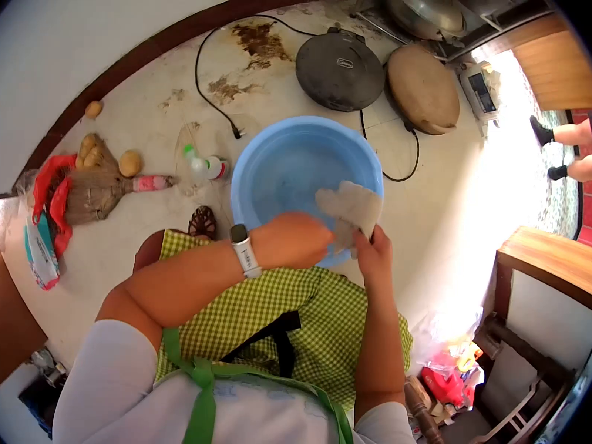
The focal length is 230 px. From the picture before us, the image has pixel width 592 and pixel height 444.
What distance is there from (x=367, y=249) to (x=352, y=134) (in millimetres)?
306

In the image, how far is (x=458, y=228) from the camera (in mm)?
765

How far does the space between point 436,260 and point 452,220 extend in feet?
0.58

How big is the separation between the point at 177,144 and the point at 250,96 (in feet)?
0.94

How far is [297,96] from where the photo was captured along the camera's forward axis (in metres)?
0.66

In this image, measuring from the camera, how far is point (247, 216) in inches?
22.84

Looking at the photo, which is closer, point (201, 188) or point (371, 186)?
point (371, 186)

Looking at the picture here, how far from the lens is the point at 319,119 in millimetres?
495

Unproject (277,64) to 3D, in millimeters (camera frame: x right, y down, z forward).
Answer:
(-53, -529, 631)

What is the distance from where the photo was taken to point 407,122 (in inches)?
25.94

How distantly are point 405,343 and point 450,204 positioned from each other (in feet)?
2.06

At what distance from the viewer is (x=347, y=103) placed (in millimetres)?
663

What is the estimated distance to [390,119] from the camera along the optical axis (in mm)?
698

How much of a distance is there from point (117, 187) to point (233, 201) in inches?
18.48

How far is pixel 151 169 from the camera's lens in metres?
0.65

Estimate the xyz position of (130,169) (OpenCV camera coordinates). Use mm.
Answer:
(-542, -178, 595)

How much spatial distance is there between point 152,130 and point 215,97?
253mm

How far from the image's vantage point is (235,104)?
0.64 meters

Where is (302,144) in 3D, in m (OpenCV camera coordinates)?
(0.021, -0.217, 0.616)
